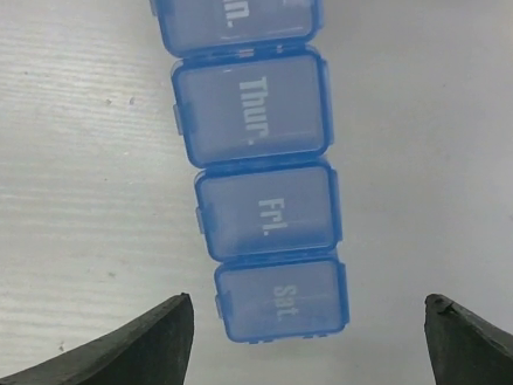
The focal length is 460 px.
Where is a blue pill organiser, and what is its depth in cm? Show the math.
Position in the image: (212, 11)
Edge pixels: (156, 14), (321, 14)
Span in the image = 321 - 156 = 165 px
Real span: about 3.9 cm
Depth = focal length * real span / span in the image = 460 * 3.9 / 165 = 10.9 cm
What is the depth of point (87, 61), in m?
0.206
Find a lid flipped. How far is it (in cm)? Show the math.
Position in the image: (258, 107)
Edge pixels: (178, 117), (329, 101)
Span in the image = sqrt((329 - 178)^2 + (117 - 101)^2) = 152 px
Real span: about 3.8 cm
Depth = focal length * real span / span in the image = 460 * 3.8 / 152 = 11.5 cm
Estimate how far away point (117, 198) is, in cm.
21.1
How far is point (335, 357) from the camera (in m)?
0.237
